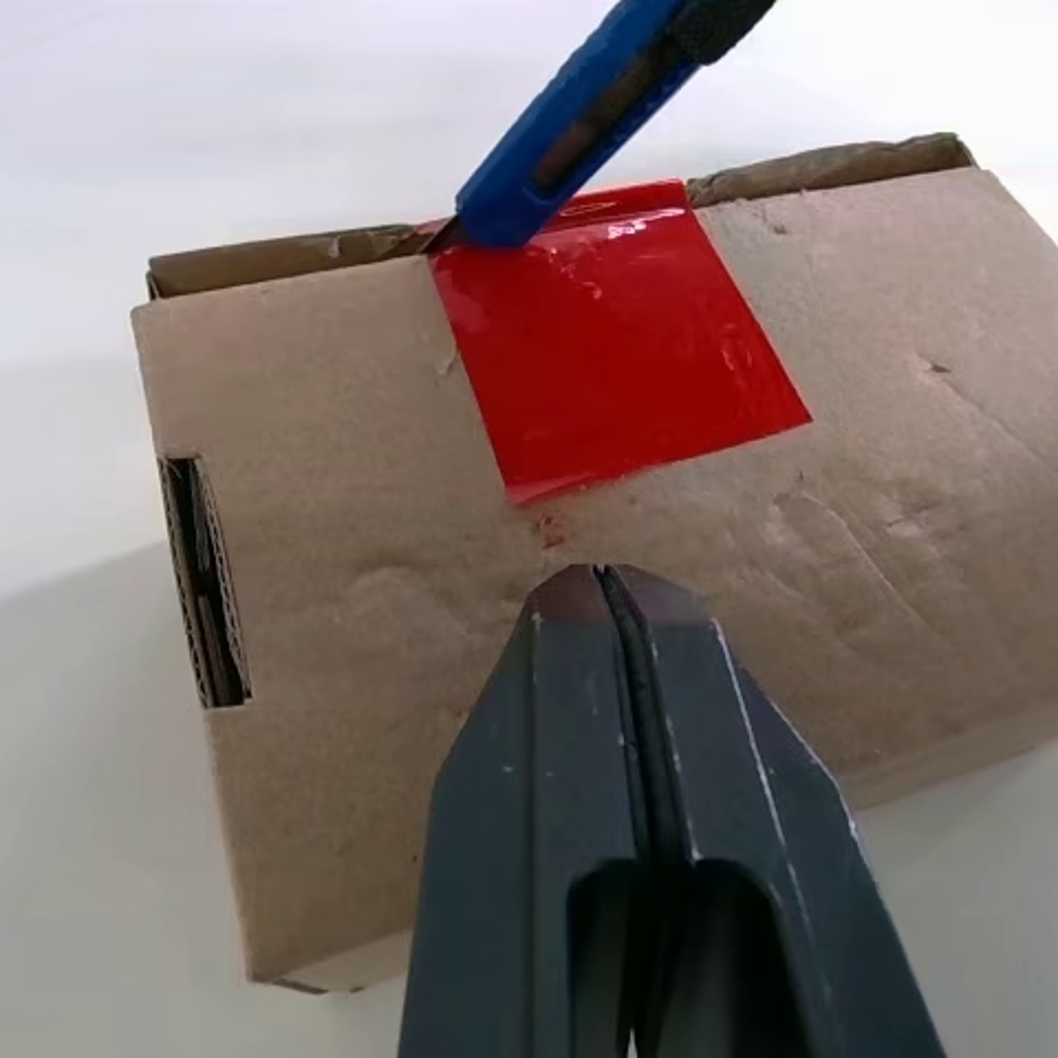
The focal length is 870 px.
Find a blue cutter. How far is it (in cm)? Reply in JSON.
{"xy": [651, 45], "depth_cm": 11.0}
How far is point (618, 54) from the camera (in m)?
0.112
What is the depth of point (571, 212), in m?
0.136
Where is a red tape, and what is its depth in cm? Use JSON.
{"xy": [620, 358], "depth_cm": 12.3}
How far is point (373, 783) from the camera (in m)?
0.091
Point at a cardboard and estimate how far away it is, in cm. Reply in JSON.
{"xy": [959, 567], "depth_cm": 11.2}
